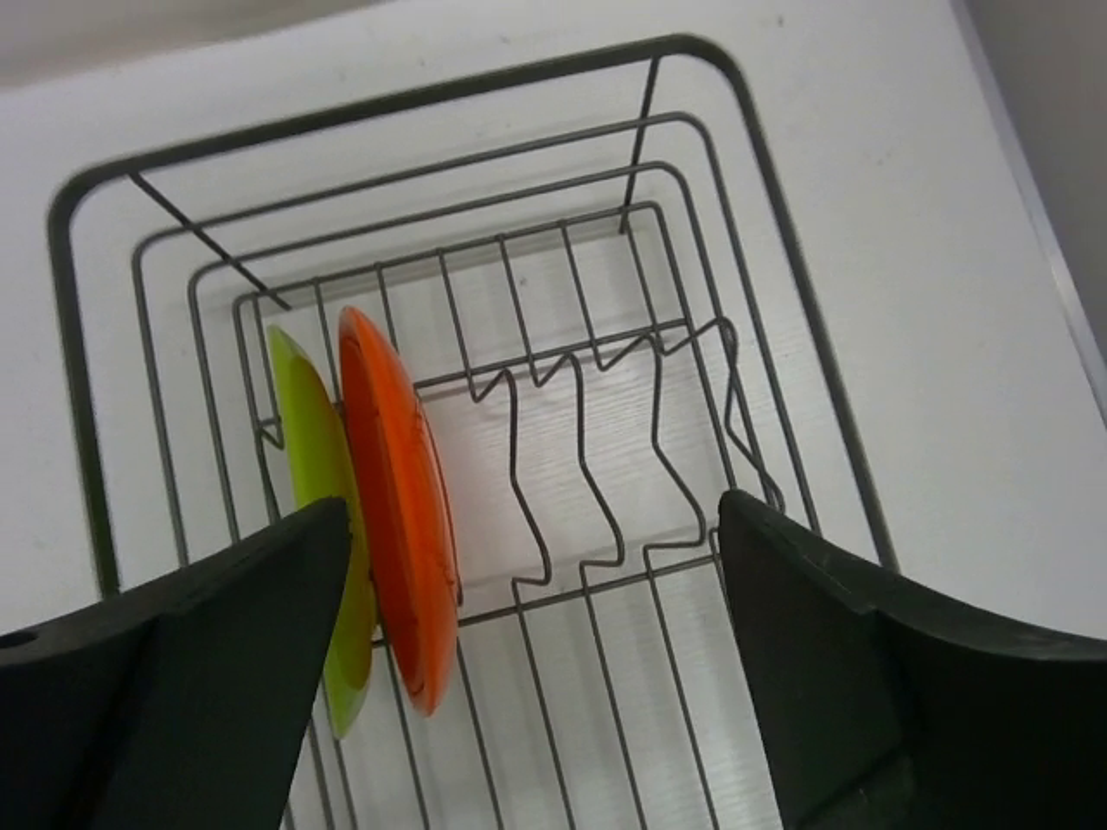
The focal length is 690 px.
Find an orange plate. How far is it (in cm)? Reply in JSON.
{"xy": [405, 505], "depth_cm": 18.8}
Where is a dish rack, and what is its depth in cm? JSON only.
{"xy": [531, 220], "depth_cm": 35.1}
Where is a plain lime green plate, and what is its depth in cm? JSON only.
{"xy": [317, 448], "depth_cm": 20.0}
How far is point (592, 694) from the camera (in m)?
0.319
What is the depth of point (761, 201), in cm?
35.2
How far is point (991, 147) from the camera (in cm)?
35.6
